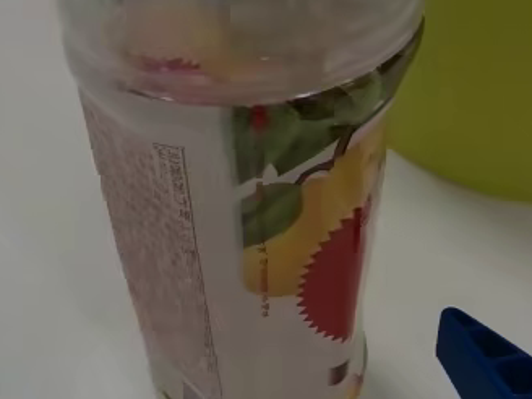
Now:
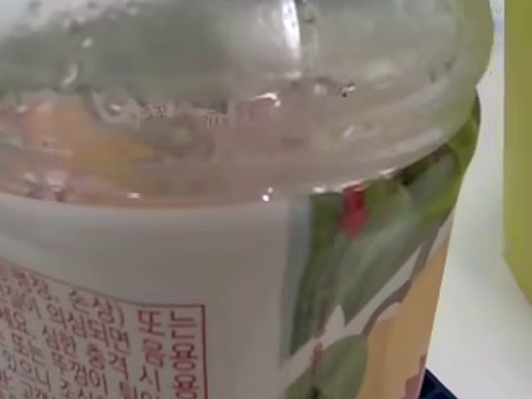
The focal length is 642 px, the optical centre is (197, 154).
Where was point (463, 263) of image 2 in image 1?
hidden
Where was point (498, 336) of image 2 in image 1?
hidden
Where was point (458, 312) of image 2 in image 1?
hidden
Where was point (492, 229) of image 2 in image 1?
hidden
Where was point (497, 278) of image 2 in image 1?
hidden
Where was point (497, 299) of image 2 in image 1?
hidden
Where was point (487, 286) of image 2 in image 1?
hidden
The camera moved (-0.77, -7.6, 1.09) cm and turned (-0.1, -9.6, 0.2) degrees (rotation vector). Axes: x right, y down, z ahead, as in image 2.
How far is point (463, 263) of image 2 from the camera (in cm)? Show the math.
Match in image 1: hidden, so can't triangulate
Depth ~ 29.9 cm
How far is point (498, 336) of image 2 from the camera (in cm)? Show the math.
Match in image 1: hidden, so can't triangulate
Depth ~ 26.8 cm
